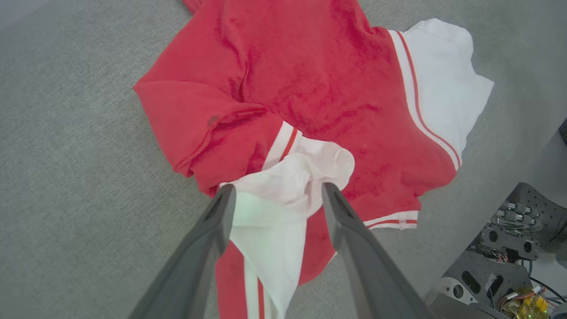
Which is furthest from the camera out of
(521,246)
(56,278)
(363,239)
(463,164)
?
(521,246)

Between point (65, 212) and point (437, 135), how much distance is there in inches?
13.44

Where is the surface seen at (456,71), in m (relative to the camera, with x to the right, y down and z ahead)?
(0.186, -0.086, 0.229)

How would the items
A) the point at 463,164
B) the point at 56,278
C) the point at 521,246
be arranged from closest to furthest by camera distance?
the point at 56,278, the point at 463,164, the point at 521,246

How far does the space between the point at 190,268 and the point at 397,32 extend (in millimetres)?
259

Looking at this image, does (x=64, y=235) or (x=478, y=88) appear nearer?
(x=64, y=235)

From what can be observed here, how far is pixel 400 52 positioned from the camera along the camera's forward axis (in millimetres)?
211

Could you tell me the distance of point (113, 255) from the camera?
6.59 inches

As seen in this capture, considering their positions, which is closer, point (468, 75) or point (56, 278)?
point (56, 278)

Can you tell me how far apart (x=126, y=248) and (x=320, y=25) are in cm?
26.2

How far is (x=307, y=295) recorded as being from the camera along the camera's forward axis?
0.618 ft

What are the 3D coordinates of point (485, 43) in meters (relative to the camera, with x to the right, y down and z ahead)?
(0.251, -0.135, 0.258)

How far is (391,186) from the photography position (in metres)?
0.199

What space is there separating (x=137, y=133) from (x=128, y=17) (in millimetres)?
120

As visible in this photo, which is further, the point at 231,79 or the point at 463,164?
the point at 463,164

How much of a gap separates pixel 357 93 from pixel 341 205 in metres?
0.154

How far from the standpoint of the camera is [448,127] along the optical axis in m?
0.223

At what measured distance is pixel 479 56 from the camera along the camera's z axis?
253 mm

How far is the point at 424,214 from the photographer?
216mm

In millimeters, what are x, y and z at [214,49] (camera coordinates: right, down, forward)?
(-56, -84, 176)

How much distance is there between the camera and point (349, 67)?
21.4 cm

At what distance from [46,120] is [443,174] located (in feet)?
1.195

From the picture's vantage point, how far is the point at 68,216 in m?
0.168
